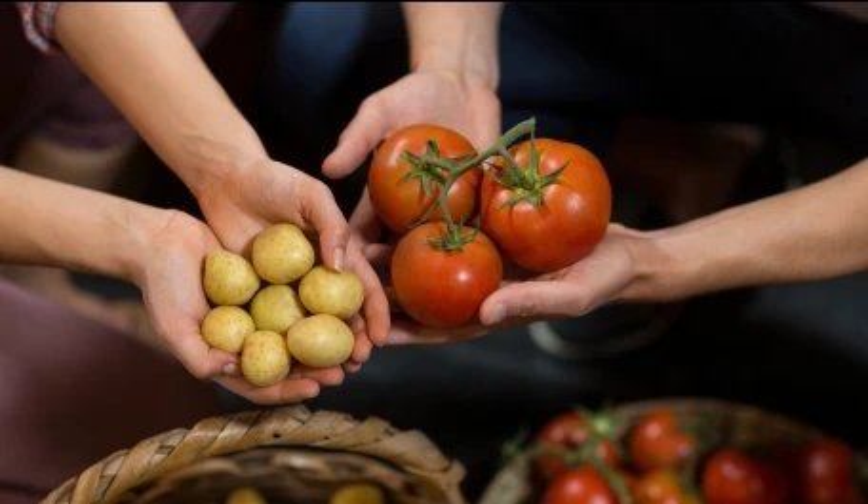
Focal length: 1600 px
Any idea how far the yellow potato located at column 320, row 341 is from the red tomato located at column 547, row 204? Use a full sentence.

A string stretched from the yellow potato located at column 320, row 341 to the red tomato located at column 547, row 204 would measure 17.7 centimetres.

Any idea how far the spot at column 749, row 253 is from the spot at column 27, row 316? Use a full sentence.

A string stretched from the spot at column 749, row 253 to the spot at column 27, row 316 would measure 54.1 centimetres.

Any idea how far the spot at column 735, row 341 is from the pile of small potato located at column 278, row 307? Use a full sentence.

A string stretched from the spot at column 735, row 341 to the pile of small potato located at column 278, row 307 would measure 60.4 centimetres.

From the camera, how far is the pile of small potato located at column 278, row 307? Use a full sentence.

From the viewpoint of this photo, the pile of small potato located at column 278, row 307 is 111.1 centimetres away.

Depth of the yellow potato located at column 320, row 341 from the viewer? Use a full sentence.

From the lens, the yellow potato located at column 320, row 341 is about 106.8 centimetres away.

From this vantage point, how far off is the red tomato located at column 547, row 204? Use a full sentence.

From the viewpoint of this photo, the red tomato located at column 547, row 204 is 107.3 centimetres away.

